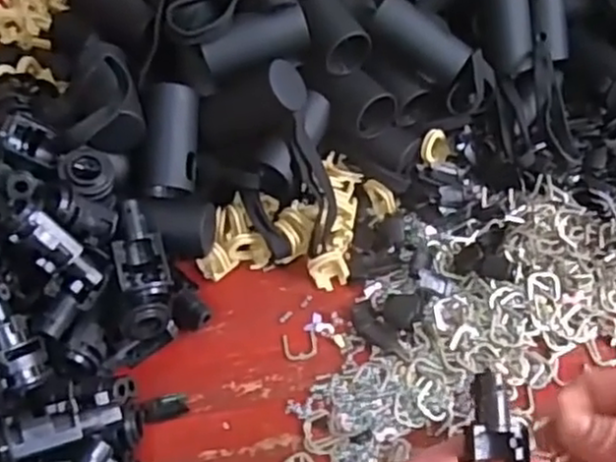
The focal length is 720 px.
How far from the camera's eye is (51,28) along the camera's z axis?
545mm

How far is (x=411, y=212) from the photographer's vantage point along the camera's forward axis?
0.443 meters

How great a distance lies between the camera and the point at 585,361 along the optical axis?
39.5 cm

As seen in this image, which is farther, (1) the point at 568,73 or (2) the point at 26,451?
(1) the point at 568,73

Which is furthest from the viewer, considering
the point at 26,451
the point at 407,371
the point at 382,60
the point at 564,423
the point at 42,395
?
the point at 382,60

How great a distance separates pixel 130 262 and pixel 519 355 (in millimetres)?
219

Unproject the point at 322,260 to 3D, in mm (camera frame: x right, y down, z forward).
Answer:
(9, 18, 429)

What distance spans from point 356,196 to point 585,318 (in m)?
0.155

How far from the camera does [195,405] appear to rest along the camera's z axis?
15.75 inches

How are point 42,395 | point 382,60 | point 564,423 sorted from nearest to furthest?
point 564,423, point 42,395, point 382,60

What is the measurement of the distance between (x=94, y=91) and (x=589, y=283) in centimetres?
30.0

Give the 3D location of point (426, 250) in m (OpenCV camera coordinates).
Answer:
(0.071, 0.012, 0.426)

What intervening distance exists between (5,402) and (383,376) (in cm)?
19.1

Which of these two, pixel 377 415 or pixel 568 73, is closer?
pixel 377 415

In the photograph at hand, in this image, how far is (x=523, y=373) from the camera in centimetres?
39.2

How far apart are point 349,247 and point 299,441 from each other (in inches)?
4.85

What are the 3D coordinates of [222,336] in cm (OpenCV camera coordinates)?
(-5.0, 6.2, 42.1)

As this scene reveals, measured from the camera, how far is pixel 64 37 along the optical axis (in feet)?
1.766

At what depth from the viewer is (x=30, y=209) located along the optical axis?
35.4cm

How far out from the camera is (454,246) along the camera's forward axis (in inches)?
16.84

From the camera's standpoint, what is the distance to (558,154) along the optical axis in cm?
42.8

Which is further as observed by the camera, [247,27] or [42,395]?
[247,27]
